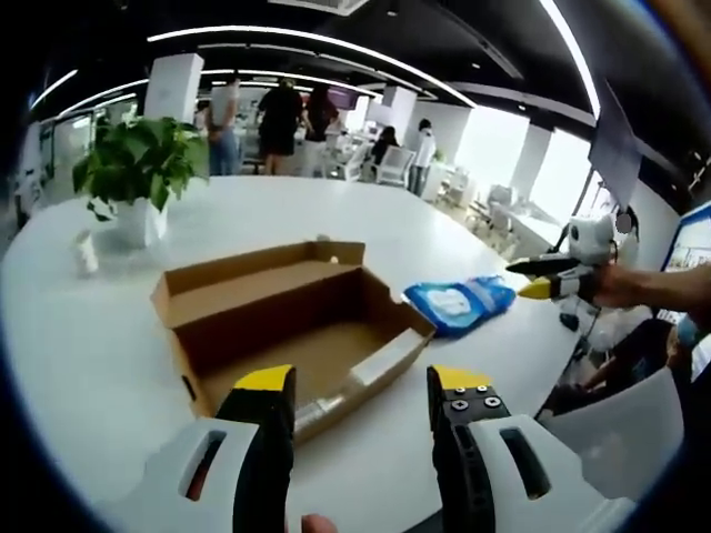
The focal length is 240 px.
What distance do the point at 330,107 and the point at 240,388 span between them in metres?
3.05

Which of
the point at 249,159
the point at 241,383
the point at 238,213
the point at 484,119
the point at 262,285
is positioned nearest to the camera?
the point at 241,383

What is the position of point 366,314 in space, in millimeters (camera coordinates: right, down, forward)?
(4, 82, 377)

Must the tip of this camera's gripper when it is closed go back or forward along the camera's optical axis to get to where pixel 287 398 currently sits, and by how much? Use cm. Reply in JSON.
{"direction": "back", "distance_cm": 4.1}

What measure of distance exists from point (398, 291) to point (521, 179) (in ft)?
16.77

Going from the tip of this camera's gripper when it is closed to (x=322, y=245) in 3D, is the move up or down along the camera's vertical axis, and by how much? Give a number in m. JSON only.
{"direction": "up", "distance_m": 0.086}

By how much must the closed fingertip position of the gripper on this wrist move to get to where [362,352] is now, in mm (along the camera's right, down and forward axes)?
(1, 80, 208)

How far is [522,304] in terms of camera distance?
1.848ft

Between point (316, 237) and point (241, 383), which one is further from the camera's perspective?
point (316, 237)

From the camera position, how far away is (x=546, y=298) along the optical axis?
0.24 meters

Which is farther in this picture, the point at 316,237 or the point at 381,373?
the point at 316,237

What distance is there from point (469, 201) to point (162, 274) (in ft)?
16.20

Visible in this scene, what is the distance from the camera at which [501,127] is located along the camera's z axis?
4024 millimetres

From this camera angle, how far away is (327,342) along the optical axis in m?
0.33

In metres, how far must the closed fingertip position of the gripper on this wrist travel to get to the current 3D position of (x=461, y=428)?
0.07

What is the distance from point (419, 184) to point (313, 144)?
1756 mm

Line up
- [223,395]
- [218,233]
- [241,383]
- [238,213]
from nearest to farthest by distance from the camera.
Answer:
[241,383], [223,395], [218,233], [238,213]

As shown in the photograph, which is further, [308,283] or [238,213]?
[238,213]

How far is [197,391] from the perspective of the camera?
166 mm

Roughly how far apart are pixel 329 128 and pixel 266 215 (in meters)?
2.71

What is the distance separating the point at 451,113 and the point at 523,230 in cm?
484.8

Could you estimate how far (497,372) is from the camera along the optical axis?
344 millimetres

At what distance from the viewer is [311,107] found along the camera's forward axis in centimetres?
228.4

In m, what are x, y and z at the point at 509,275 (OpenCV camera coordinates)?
(0.504, 0.039, 0.700)

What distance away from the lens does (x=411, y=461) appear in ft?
0.67

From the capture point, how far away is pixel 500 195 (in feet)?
11.97

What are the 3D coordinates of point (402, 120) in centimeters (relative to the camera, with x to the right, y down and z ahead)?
(106.5, -393.4, 548.1)
